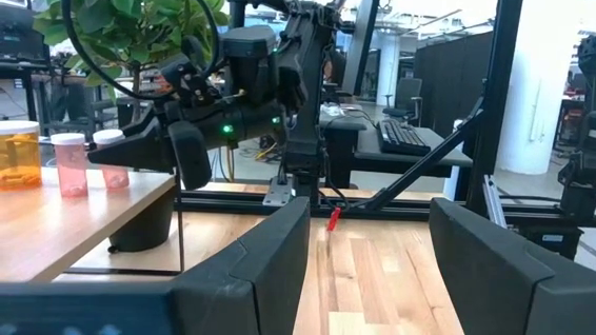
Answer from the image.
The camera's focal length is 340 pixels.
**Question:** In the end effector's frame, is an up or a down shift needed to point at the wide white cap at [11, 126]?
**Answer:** Down.

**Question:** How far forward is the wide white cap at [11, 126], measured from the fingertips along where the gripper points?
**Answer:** About 23.2 cm.

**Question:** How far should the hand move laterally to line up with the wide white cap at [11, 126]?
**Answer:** Left: 34.4 cm.

